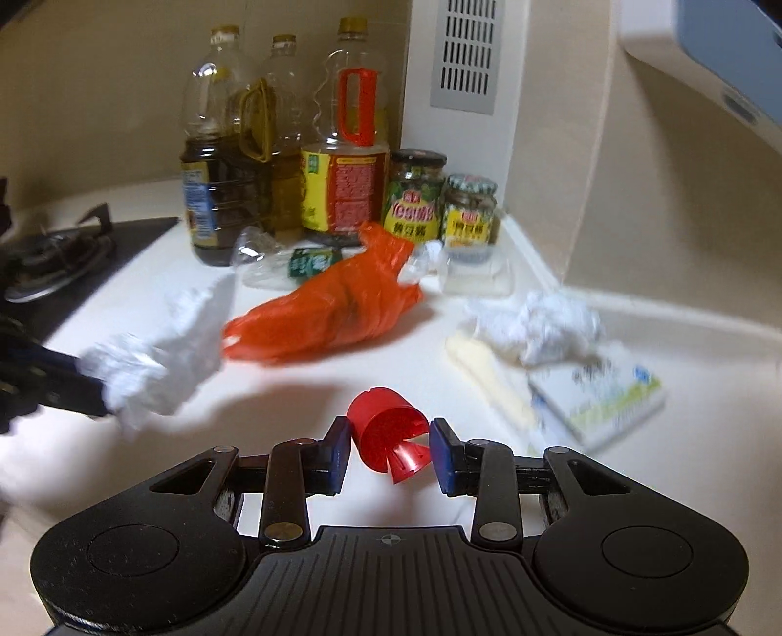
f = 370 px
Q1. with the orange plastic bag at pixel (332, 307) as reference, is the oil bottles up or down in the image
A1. up

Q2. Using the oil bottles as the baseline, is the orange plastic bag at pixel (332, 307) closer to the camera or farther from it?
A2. closer

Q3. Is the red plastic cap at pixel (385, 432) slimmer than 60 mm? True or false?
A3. true

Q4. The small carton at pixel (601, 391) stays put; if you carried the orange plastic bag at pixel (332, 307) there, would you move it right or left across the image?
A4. right

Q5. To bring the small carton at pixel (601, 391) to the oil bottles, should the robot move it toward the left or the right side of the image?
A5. left

